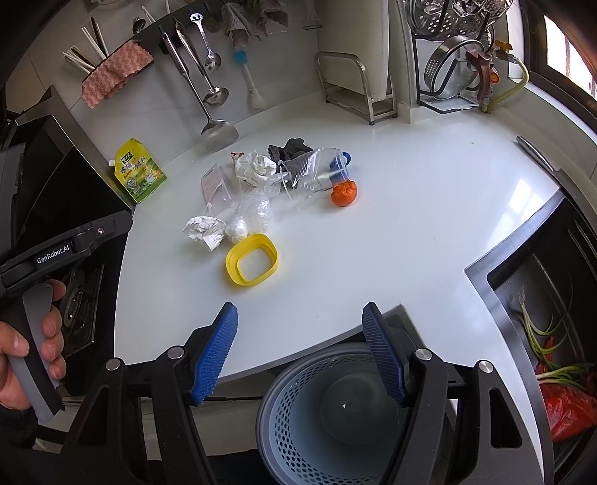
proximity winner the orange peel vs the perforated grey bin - The orange peel
